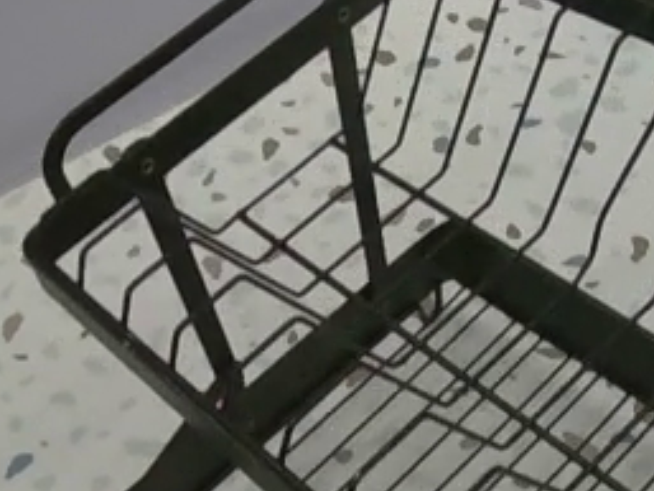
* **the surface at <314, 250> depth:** 622 mm.
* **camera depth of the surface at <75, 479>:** 535 mm.
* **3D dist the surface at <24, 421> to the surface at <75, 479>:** 56 mm.
